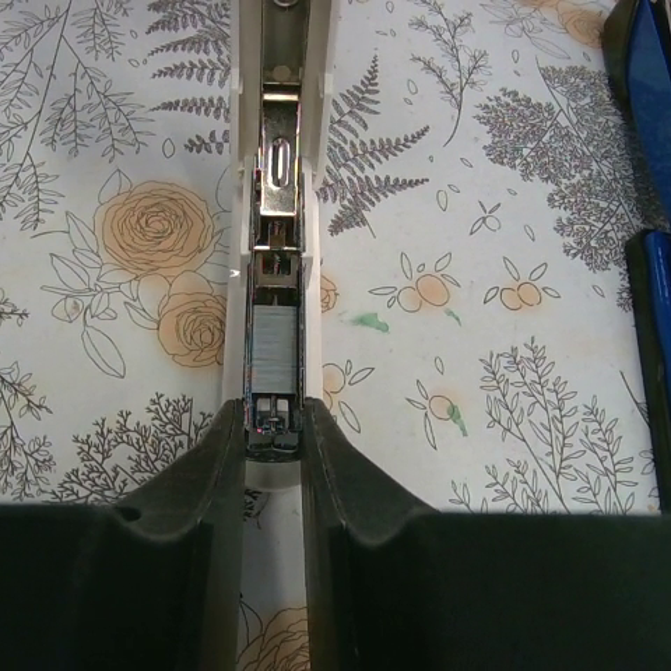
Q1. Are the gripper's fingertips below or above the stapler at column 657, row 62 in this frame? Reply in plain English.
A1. In the frame, the gripper's fingertips are below the stapler at column 657, row 62.

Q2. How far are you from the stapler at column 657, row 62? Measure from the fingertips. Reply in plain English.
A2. Straight-line range from the fingertips to the stapler at column 657, row 62: 21.9 centimetres.

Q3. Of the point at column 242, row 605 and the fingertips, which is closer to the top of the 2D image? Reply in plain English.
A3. The fingertips are closer to the top edge than the point at column 242, row 605.

